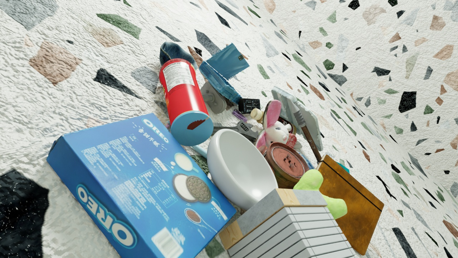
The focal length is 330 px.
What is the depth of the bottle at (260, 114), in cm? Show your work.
Opposite edges: (250, 112), (296, 133)
True size across the line of sight ≈ 15.3 cm
Size in pixels = √((296 - 250)² + (133 - 112)²) = 51 px
Distance = focal length · true size / size in pixels = 330 · 15.3 / 51 = 99.0 cm
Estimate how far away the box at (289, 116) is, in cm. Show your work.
Opposite edges: (271, 90), (321, 137)
True size across the line of sight ≈ 21.3 cm
Size in pixels = √((321 - 271)² + (137 - 90)²) = 69 px
Distance = focal length · true size / size in pixels = 330 · 21.3 / 69 = 101.9 cm
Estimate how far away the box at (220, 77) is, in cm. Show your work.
Opposite edges: (202, 62), (237, 104)
True size across the line of sight ≈ 14.7 cm
Size in pixels = √((237 - 202)² + (104 - 62)²) = 55 px
Distance = focal length · true size / size in pixels = 330 · 14.7 / 55 = 88.2 cm
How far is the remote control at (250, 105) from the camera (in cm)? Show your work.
Opposite edges: (238, 106), (260, 106)
True size across the line of sight ≈ 6.8 cm
Size in pixels = 260 - 238 = 22 px
Distance = focal length · true size / size in pixels = 330 · 6.8 / 22 = 102.0 cm
